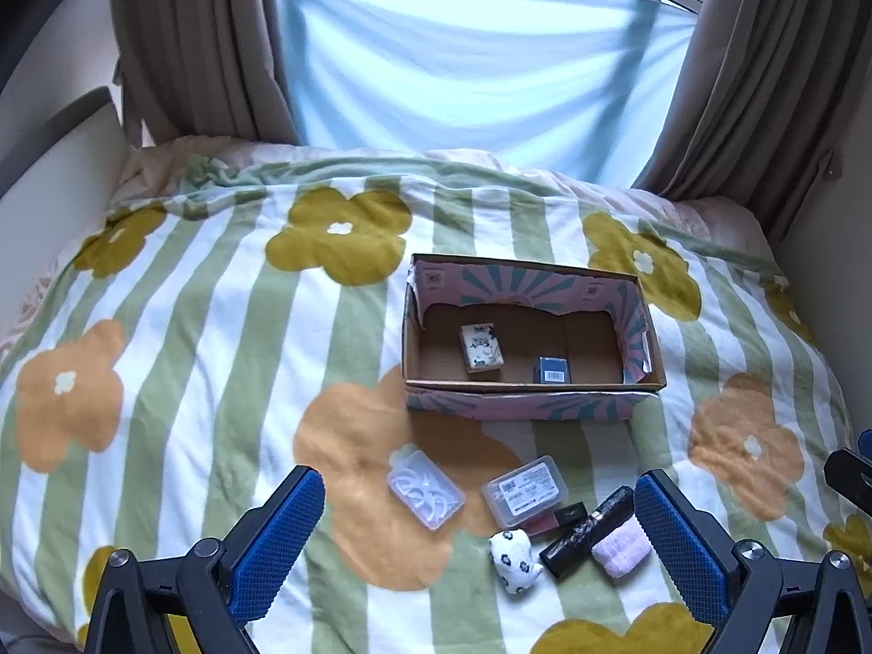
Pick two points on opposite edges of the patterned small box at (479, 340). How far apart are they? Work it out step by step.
Real size ≈ 6.6 cm
Edges: (476, 324), (486, 371)
Apparent size = √((486 - 476)² + (371 - 324)²) = 48 px
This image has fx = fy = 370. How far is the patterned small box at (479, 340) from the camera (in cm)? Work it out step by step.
Depth = focal length · real size / apparent size = 370 · 6.6 / 48 = 50.9 cm
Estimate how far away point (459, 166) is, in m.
0.674
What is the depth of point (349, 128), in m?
0.839
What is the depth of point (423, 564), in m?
0.352
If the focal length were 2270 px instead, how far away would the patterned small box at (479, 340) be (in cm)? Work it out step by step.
Depth = focal length · real size / apparent size = 2270 · 6.6 / 48 = 312.1 cm
